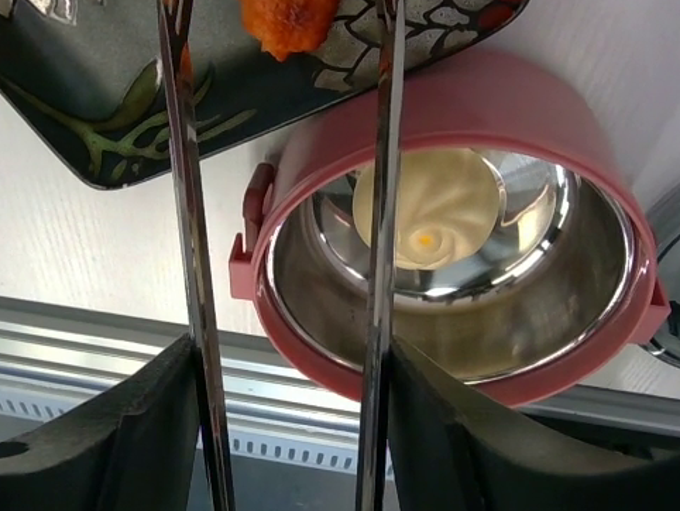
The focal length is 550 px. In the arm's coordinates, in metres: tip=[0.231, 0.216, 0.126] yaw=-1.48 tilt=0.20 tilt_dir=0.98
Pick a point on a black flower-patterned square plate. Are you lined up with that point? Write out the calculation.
Black flower-patterned square plate: pixel (48, 6)
Going straight down, the gripper lands at: (336, 132)
Gap right in the image ≈ -0.107 m
Gap up in the image ≈ 0.053 m
Image right, in the arm's axes = (cos(yaw), sin(yaw)) = (cos(-1.48), sin(-1.48)) = (0.091, -0.996)
Image up, in the arm's axes = (-sin(yaw), cos(yaw)) = (0.996, 0.091)
Move = gap right × image right + gap up × image up = -0.107 × (0.091, -0.996) + 0.053 × (0.996, 0.091) = (0.043, 0.111) m
Target = tip + move = (0.231, 0.216) + (0.043, 0.111) = (0.274, 0.327) m
Length of the move = √(0.043² + 0.111²) = 0.119 m
Lined up (within 0.02 m)? 0.119 ≥ 0.02, so no
